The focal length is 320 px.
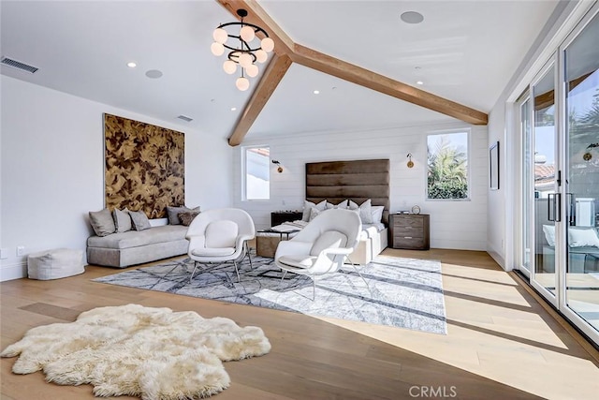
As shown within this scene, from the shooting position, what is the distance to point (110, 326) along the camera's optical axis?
2660 millimetres

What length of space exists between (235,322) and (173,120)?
538cm

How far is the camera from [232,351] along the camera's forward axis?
2219 millimetres

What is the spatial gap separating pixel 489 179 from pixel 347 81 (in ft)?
10.9

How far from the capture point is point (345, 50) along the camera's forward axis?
448 centimetres

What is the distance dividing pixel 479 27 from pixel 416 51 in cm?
82

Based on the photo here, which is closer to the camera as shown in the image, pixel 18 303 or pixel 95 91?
pixel 18 303

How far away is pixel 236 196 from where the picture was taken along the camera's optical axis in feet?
29.2

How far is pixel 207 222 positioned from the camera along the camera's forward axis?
15.4ft

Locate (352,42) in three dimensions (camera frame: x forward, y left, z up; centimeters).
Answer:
(421, -71, 210)

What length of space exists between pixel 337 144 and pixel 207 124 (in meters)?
3.12

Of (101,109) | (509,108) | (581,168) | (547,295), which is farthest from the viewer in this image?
(101,109)

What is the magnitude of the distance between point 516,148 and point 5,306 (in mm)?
6485

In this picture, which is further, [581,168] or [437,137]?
[437,137]

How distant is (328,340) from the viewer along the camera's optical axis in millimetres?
2443

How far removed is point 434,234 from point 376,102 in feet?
9.88

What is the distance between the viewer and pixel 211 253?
4.02 m

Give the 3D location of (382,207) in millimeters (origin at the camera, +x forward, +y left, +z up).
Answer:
(6848, -1797, -162)

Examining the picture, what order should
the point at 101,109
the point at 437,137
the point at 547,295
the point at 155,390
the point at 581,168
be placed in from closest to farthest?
the point at 155,390 → the point at 581,168 → the point at 547,295 → the point at 101,109 → the point at 437,137

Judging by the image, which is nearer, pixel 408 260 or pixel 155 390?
pixel 155 390

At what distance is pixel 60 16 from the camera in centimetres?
363

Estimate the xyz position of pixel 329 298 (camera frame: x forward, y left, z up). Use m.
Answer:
(3.43, -0.33, -1.07)

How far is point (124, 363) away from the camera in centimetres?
206
